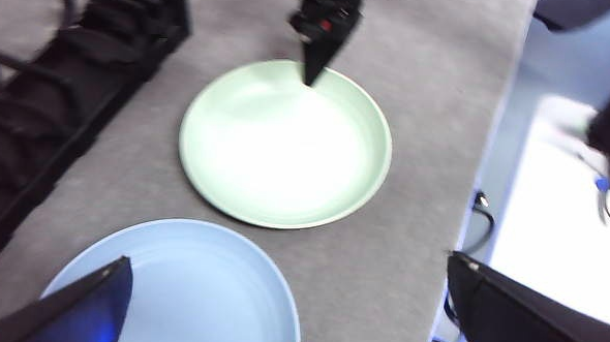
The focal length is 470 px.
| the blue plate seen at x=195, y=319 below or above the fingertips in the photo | Below. |
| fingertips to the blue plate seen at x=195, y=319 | 7.5 centimetres left / 16.6 centimetres down / 19.4 centimetres forward. |
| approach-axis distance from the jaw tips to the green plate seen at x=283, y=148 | 33.5 centimetres. |
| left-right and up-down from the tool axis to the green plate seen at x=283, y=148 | 0.8 centimetres left / 6.7 centimetres down. |
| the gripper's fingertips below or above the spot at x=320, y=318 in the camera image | Above. |
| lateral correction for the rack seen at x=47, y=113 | Left. |
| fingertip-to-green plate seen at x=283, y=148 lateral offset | 0.8 centimetres left. |
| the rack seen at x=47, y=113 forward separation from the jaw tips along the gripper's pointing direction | 32.7 centimetres. |
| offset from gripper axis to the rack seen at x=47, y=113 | 23.3 centimetres left / 3.0 centimetres down. |
